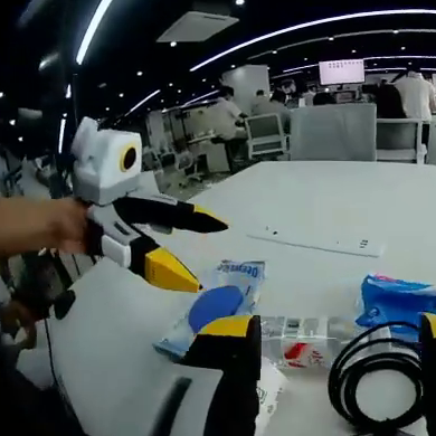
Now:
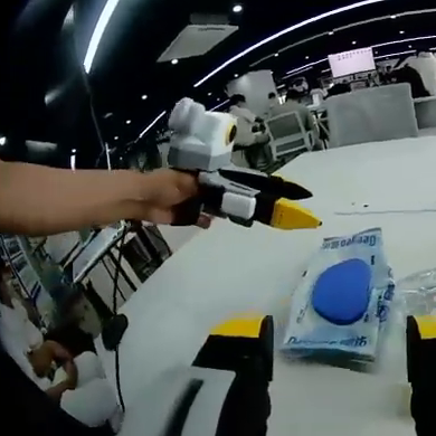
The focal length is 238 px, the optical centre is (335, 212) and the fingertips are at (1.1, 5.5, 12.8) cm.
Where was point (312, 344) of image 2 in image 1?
[176, 350]
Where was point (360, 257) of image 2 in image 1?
[238, 285]
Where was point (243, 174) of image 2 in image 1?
[148, 203]
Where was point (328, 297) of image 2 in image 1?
[199, 315]
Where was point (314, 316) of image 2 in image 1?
[188, 328]
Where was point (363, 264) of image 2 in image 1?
[238, 293]
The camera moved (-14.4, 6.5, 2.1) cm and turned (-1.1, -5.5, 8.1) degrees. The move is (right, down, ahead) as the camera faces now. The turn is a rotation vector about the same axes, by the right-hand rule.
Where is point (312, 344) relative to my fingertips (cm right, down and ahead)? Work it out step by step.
In image 1: (176, 350)
Lens distortion: too large to triangulate
Estimated depth: about 23.2 cm
Right of the camera: about -2.5 cm
Down from the camera: about 14.5 cm
From the fingertips = (right, down, depth) - fingertips = (-2.5, 14.5, 23.2) - (1.1, 5.5, 12.8) = (-3.6, 9.0, 10.4) cm
Between the fingers? no
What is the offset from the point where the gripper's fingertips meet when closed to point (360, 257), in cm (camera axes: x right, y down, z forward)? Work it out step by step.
In image 1: (238, 285)
Lens distortion: too large to triangulate
Estimated depth: about 34.9 cm
Right of the camera = (x - centre x) * depth / focal length = (360 - 335) * 34.9 / 238 = 3.7 cm
Down from the camera = (y - centre y) * depth / focal length = (257 - 212) * 34.9 / 238 = 6.6 cm
From the fingertips = (right, down, depth) - fingertips = (3.7, 6.6, 34.9) - (1.1, 5.5, 12.8) = (2.6, 1.1, 22.1) cm
Between the fingers? no
